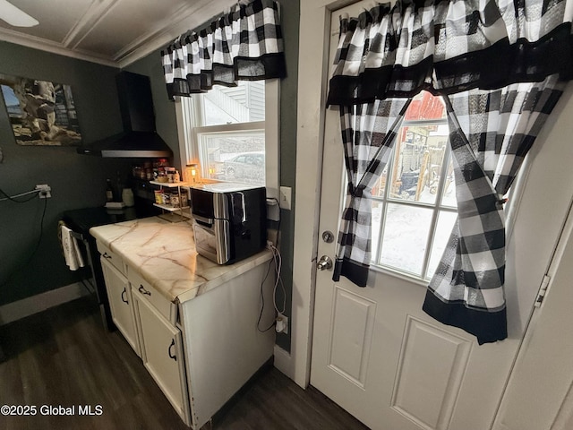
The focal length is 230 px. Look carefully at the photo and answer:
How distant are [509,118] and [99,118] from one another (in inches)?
111

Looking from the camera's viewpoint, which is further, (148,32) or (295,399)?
(148,32)

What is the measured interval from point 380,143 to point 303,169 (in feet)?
1.19

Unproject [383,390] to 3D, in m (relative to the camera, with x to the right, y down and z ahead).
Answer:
(0.47, 0.84, 1.09)

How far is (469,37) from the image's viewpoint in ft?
2.13

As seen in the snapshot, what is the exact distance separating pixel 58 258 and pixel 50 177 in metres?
0.73

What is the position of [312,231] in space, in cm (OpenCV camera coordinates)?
(13, 8, 114)

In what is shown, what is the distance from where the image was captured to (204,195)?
1064mm

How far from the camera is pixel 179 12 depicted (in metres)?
1.35

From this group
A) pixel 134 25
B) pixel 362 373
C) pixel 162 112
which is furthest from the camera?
pixel 162 112

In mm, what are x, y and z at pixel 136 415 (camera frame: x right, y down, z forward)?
(-813, 1085, 1223)

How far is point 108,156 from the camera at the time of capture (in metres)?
1.56

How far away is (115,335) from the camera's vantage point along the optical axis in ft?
5.75

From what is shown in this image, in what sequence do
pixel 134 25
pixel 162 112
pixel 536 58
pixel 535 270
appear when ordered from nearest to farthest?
1. pixel 536 58
2. pixel 535 270
3. pixel 134 25
4. pixel 162 112

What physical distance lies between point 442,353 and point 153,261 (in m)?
1.34

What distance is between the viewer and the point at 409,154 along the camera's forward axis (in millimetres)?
868

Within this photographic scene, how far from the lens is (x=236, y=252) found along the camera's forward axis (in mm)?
1105

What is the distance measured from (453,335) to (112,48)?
9.58 ft

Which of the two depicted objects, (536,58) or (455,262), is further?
(455,262)

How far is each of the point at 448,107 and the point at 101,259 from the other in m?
2.15

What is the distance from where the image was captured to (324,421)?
47.9 inches

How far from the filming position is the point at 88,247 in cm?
159

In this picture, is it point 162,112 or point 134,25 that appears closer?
point 134,25
